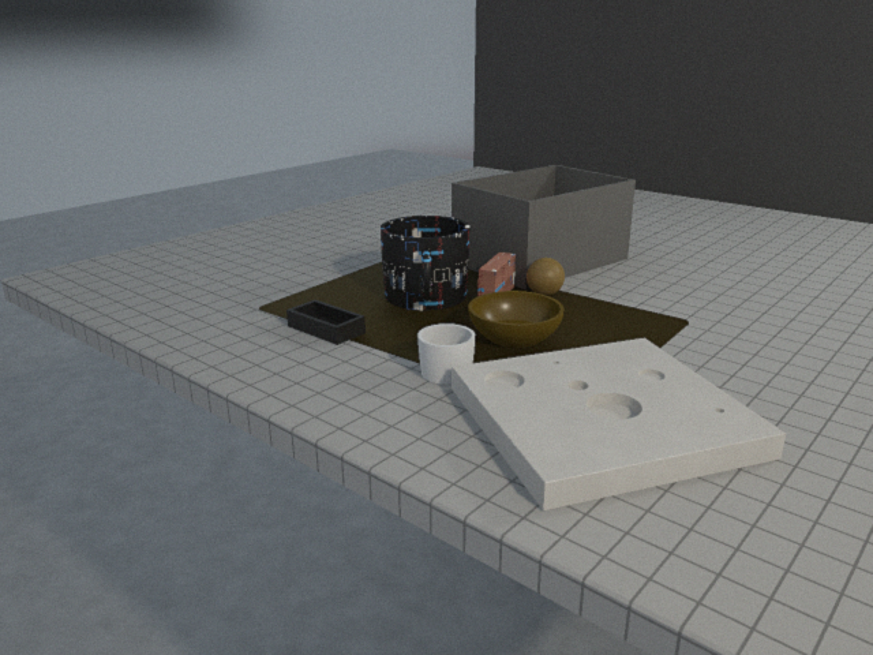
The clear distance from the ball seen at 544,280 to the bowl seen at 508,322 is 2.4 in.
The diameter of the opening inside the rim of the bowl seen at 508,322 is 3.4 in.
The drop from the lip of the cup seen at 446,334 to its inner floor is 1.3 in.
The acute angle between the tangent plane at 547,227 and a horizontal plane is 90 deg.
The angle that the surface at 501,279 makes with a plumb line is 0 deg.
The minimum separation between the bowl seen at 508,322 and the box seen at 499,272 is 1.5 in.
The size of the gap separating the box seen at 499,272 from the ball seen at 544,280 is 0.7 in.
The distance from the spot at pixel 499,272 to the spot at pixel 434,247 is 3.2 in.
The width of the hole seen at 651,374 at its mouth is 0.8 in.
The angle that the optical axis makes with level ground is 23 deg.
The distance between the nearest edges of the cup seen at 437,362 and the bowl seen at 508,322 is 1.3 in.
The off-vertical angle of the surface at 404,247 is 1 deg.
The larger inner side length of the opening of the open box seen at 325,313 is 2.6 in.
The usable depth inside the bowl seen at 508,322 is 1.0 in.
